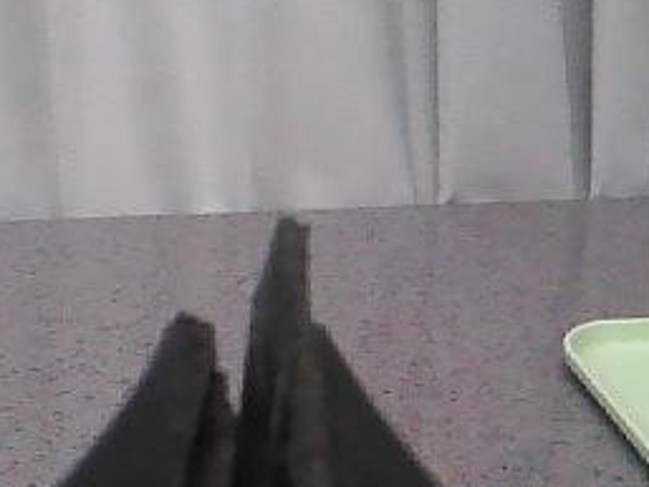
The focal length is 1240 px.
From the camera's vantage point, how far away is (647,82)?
875 mm

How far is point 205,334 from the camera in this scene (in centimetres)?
12.2

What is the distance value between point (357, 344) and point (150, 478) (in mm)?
573

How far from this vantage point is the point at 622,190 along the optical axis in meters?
0.900

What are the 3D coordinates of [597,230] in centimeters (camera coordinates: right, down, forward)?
(18.1, -0.9, 83.9)

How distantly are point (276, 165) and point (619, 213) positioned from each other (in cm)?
24.1

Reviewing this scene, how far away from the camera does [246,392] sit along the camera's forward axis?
0.417 feet

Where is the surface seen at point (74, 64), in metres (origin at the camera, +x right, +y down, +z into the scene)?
(-0.165, -0.118, 0.804)

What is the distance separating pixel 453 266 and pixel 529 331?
0.336 feet

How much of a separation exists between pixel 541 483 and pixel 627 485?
35 mm

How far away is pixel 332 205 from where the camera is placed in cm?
87.1

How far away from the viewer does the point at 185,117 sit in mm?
831

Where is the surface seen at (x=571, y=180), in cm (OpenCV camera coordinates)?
(17.6, -4.6, 89.1)

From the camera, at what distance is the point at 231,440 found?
0.118 m

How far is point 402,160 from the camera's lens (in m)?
0.868

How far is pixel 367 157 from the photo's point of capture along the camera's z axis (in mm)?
862

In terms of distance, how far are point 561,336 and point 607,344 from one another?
0.030 m

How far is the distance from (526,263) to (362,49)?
18.3 centimetres
